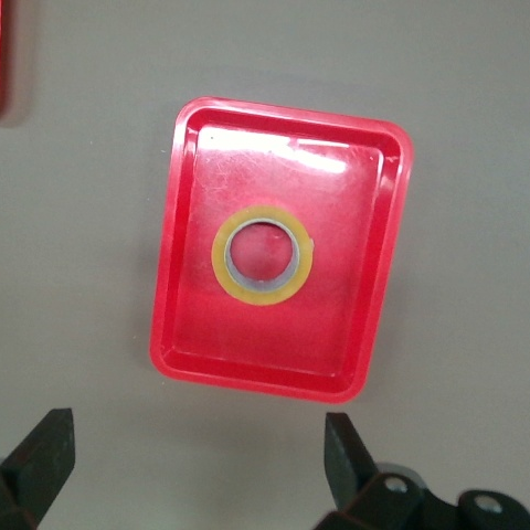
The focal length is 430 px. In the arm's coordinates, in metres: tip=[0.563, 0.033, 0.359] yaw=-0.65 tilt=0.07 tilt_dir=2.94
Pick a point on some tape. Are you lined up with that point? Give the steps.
Tape: pixel (254, 292)
Spot straight below the gripper: (238, 272)
Gap right in the image ≈ 0.019 m
Gap up in the image ≈ -0.020 m
Image right, in the arm's axes = (cos(yaw), sin(yaw)) = (cos(-0.65), sin(-0.65)) = (0.796, -0.605)
Image up, in the arm's axes = (-sin(yaw), cos(yaw)) = (0.605, 0.796)
Move = gap right × image right + gap up × image up = 0.019 × (0.796, -0.605) + (-0.020) × (0.605, 0.796) = (0.003, -0.027) m
New position = tip + move = (0.563, 0.033) + (0.003, -0.027) = (0.566, 0.006) m
Distance to move = √(0.003² + (-0.027)²) = 0.027 m
Lined up (within 0.02 m)? 0.027 ≥ 0.02, so no
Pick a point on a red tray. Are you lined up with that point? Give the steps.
Red tray: pixel (332, 171)
Spot straight below the gripper: (238, 272)
Gap right in the image ≈ 0.111 m
Gap up in the image ≈ 0.118 m
Image right, in the arm's axes = (cos(yaw), sin(yaw)) = (cos(-0.65), sin(-0.65)) = (0.796, -0.605)
Image up, in the arm's axes = (-sin(yaw), cos(yaw)) = (0.605, 0.796)
Move = gap right × image right + gap up × image up = 0.111 × (0.796, -0.605) + 0.118 × (0.605, 0.796) = (0.160, 0.027) m
New position = tip + move = (0.563, 0.033) + (0.160, 0.027) = (0.723, 0.060) m
Distance to move = √(0.160² + 0.027²) = 0.162 m
Lined up (within 0.02 m)? 0.162 ≥ 0.02, so no
